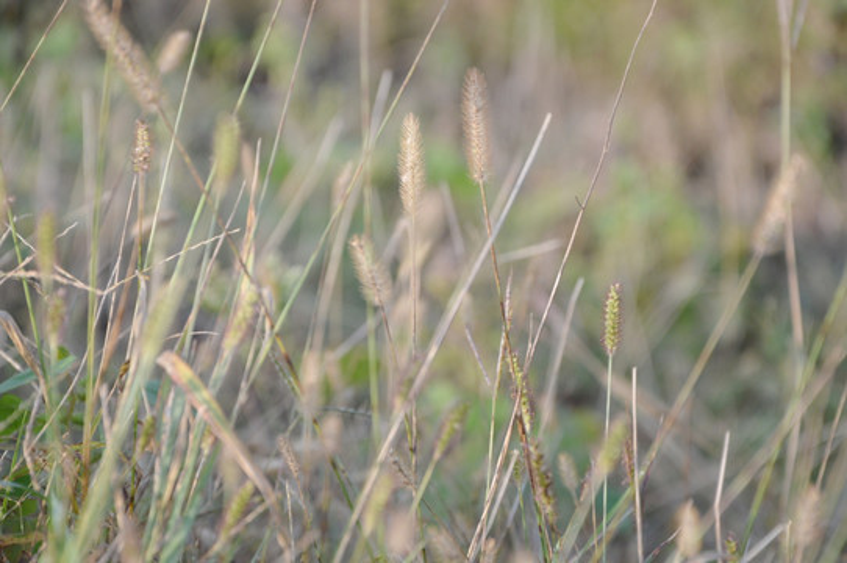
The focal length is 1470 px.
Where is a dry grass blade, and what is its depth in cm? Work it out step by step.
Pixel: (224, 433)
Edge pixels: (167, 352), (289, 548)
Size in pixels = √((289 − 167)² + (548 − 352)²) = 231 px
Physical size ≈ 10.5 cm
Distance = focal length × physical size ÷ size in pixels = 1470 × 10.5 ÷ 231 = 66.8 cm
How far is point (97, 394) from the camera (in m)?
0.720
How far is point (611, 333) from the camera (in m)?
0.734
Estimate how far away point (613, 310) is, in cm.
72.9
